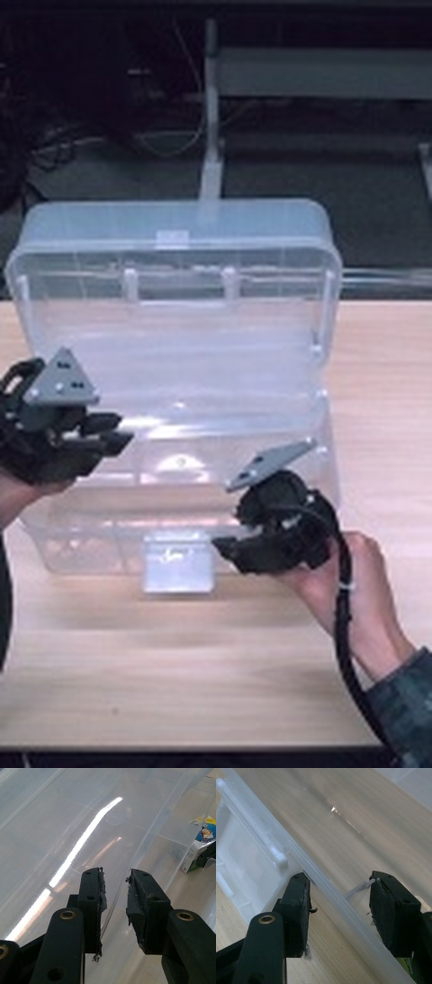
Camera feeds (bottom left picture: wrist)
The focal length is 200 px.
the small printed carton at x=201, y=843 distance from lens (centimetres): 24.5
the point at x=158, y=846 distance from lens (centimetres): 32.6
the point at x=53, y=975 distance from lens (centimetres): 4.9
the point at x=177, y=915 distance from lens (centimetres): 7.6
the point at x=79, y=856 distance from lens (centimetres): 33.0
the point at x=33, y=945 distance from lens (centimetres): 6.7
